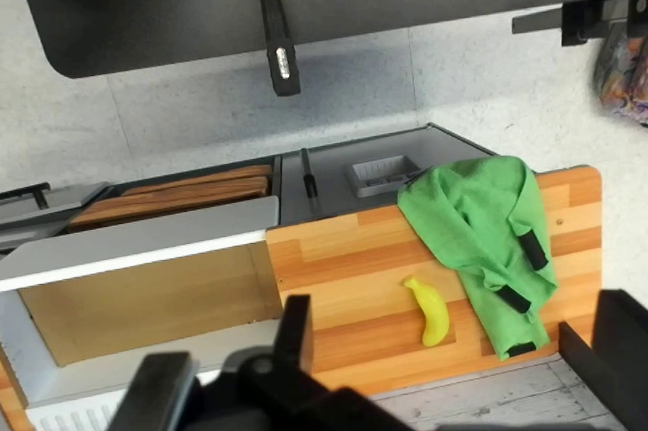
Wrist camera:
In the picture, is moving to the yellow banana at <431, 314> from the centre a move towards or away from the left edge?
Away from.
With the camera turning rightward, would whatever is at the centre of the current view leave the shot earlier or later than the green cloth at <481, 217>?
Earlier.
